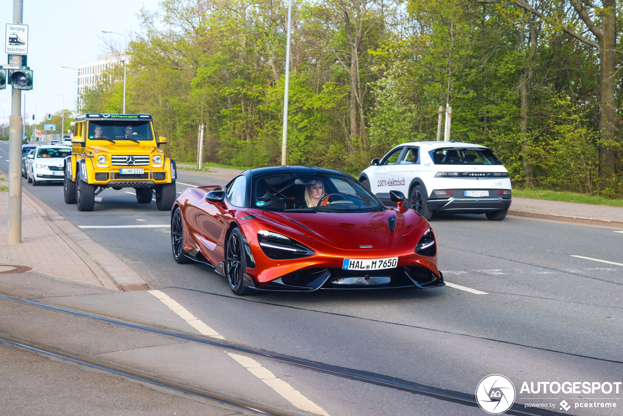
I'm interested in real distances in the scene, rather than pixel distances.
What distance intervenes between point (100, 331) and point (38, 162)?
23026 millimetres

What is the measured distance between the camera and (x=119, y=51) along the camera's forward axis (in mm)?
69750

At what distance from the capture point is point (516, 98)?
27.2m

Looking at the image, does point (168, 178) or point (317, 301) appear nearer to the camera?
point (317, 301)

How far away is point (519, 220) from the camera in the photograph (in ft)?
53.8

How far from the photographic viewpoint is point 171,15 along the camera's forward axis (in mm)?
54688

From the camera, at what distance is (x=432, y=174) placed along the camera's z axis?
1498 cm

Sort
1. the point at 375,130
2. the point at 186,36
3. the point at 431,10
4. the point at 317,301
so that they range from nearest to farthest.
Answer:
the point at 317,301 → the point at 431,10 → the point at 375,130 → the point at 186,36

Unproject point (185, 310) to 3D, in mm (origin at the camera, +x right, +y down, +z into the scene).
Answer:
(-1182, 961, 6500)

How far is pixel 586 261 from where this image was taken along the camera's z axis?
389 inches

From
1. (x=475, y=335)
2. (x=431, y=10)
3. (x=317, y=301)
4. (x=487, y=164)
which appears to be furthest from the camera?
(x=431, y=10)

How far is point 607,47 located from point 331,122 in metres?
20.1

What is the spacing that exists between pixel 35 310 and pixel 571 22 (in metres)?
22.4

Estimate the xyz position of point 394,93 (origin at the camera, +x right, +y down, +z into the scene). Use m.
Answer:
(3.97, -5.52, 33.28)

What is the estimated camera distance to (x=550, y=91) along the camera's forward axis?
24.8 m

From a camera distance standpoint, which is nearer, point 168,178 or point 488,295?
point 488,295

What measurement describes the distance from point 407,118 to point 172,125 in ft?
121

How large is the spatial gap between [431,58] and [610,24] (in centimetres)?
693

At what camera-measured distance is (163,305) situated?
667 cm

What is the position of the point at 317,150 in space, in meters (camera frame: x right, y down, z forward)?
(0.32, -3.29, 39.84)

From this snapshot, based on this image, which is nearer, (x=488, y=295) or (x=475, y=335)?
(x=475, y=335)

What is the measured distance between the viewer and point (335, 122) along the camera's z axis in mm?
40344

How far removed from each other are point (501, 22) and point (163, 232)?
19.6 m
